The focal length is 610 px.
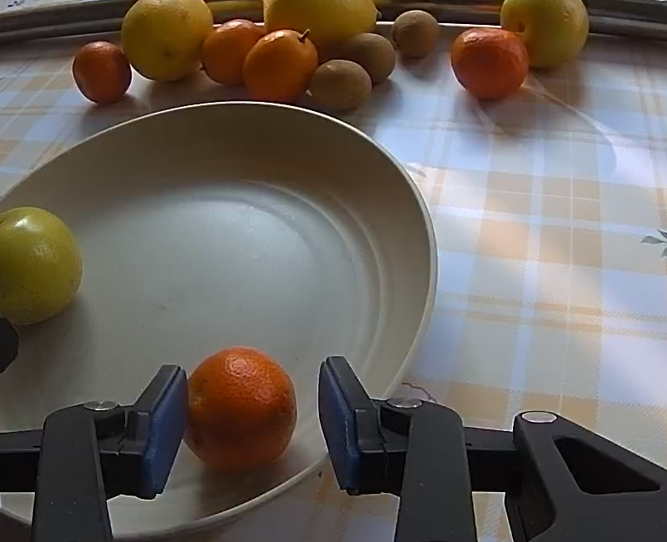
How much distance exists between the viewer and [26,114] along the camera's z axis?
35.9 cm

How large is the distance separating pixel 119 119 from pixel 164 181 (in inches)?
3.38

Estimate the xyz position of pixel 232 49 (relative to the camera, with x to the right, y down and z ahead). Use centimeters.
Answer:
(-5.3, -12.1, 32.0)

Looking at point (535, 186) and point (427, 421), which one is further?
point (535, 186)

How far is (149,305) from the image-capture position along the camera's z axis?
234mm

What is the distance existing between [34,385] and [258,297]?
92 millimetres

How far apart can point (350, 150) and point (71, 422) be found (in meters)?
0.18

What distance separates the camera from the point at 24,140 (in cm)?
33.8

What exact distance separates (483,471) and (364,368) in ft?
0.34

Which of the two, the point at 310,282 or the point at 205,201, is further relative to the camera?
the point at 205,201

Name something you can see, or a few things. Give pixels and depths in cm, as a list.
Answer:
- tangerine [240, 408]: 13.5 cm

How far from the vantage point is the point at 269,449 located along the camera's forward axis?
141mm

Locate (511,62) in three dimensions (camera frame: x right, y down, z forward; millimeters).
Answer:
(87, -97, 275)

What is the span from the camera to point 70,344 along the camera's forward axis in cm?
22.5

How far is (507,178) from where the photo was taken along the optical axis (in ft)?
0.84

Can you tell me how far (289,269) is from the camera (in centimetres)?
23.6

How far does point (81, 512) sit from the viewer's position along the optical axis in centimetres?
6.5

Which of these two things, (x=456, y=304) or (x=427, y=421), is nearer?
(x=427, y=421)
